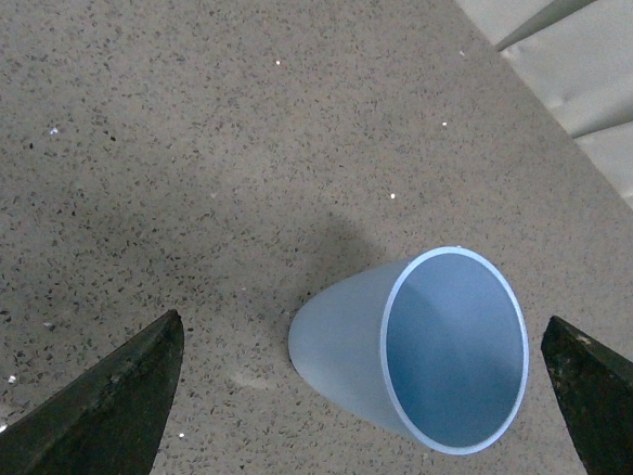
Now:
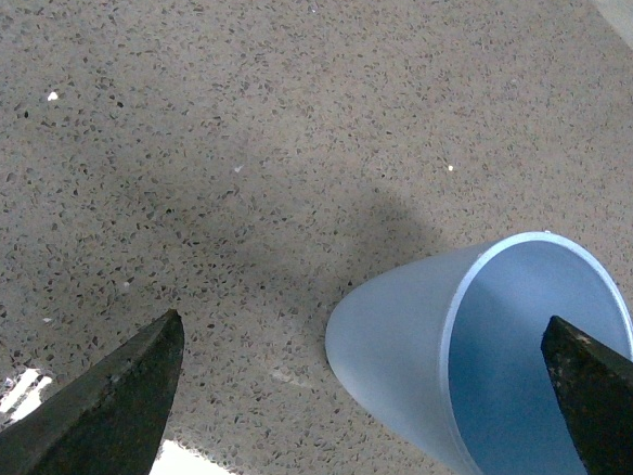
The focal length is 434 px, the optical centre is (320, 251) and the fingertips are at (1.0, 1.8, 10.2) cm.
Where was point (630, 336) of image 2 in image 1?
[523, 336]
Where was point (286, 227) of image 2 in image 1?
[255, 245]
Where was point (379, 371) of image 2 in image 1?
[333, 363]
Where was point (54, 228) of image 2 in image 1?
[54, 244]
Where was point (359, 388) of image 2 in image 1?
[317, 379]
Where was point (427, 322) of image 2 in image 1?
[369, 320]
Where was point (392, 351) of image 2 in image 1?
[343, 346]
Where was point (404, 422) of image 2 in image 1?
[356, 399]
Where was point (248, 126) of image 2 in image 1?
[223, 159]
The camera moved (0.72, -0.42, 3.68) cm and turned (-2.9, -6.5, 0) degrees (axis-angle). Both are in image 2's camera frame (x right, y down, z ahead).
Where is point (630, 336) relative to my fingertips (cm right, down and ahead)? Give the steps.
Match in image 1: (523, 336)
Lens distortion: small
Corrected for the turn = (523, 336) rotated by (2.9, 6.5, 0) degrees = (584, 318)
Disparity in x = 584 - 630 = -46 px
Pixels from centre = 584 - 320 = 264 px
Depth = (focal length * move right - pixels from centre * move ahead) / disparity = (434 * 0.72 - 264 * 3.68) / (-46) = (312.48 - 971.52) / (-46) = -659.04 / (-46) = 14.3 cm
Right of the camera = (x - centre x) * depth / focal length = (630 - 320) * 14.3 / 434 = 10.2 cm
Down from the camera = (y - centre y) * depth / focal length = (336 - 251) * 14.3 / 434 = 2.8 cm
From the fingertips = (right, down, depth) - fingertips = (10.2, 2.8, 14.3) - (1.0, 1.8, 10.2) = (9.2, 1.0, 4.1) cm
Would the fingertips close on that exact spot? no
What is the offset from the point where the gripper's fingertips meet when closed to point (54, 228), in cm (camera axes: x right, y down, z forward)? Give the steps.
Match in image 1: (54, 244)
Lens distortion: small
Corrected for the turn = (54, 244) rotated by (2.9, 6.5, 0) degrees = (117, 223)
Disparity in x = 117 - 54 = 63 px
Pixels from centre = 117 - 320 = -203 px
Depth = (focal length * move right - pixels from centre * move ahead) / disparity = (434 * 0.72 - (-203) * 3.68) / 63 = (312.48 - (-747.04)) / 63 = 1059.52 / 63 = 16.8 cm
Right of the camera = (x - centre x) * depth / focal length = (54 - 320) * 16.8 / 434 = -10.3 cm
Down from the camera = (y - centre y) * depth / focal length = (228 - 251) * 16.8 / 434 = -0.9 cm
From the fingertips = (right, down, depth) - fingertips = (-10.3, -0.9, 16.8) - (1.0, 1.8, 10.2) = (-11.3, -2.7, 6.6) cm
Would the fingertips close on that exact spot? no
